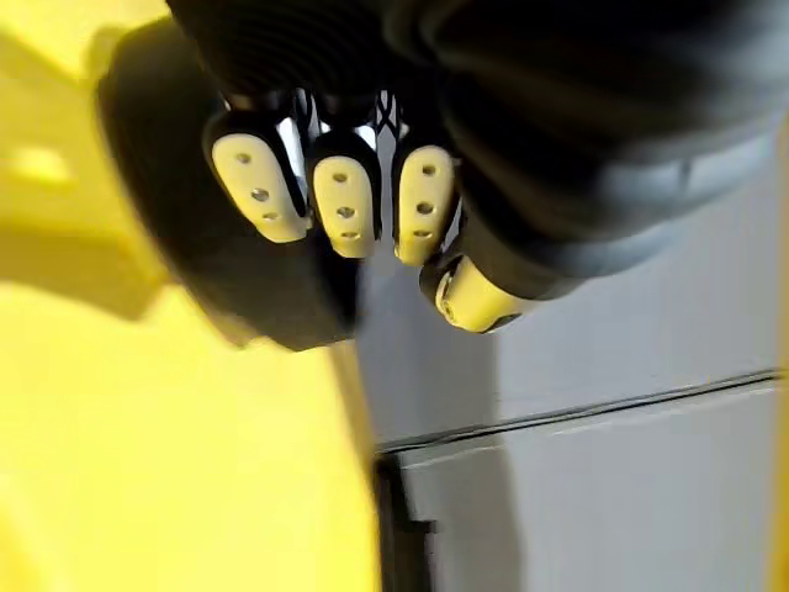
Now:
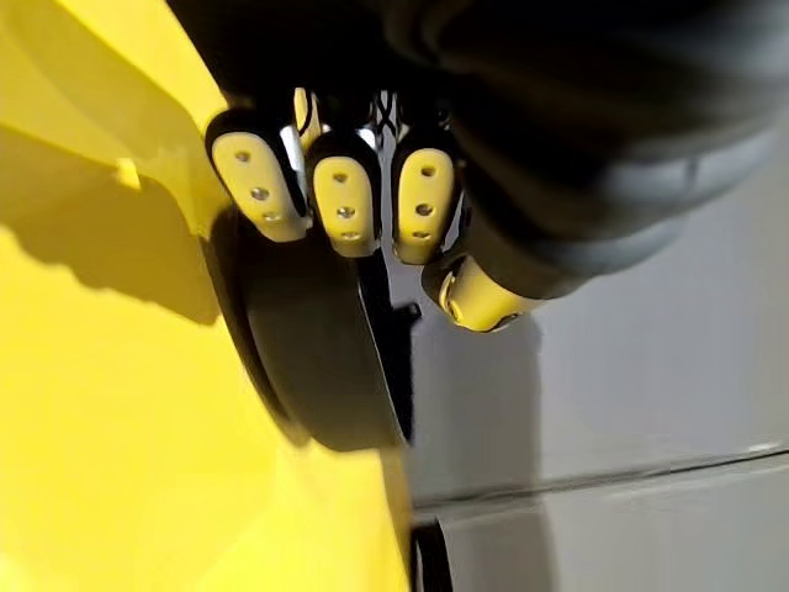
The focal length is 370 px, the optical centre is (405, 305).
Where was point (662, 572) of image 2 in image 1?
[604, 498]
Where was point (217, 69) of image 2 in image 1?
on the gripper
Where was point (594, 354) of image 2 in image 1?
[549, 303]
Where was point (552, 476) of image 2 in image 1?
[512, 417]
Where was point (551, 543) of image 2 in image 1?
[506, 477]
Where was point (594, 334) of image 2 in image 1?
hidden
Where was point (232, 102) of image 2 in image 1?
on the gripper
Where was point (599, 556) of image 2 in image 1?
[549, 487]
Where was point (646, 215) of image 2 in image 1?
on the gripper
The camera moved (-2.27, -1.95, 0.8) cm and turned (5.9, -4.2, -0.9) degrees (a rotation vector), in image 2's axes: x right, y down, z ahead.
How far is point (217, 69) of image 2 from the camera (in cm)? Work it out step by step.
Same point in image 1: it moves with the camera, so can't triangulate
Depth by eye ≈ 7.2 cm
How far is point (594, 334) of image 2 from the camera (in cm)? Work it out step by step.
Same point in image 1: hidden, so can't triangulate
Depth by eye ≈ 77.8 cm
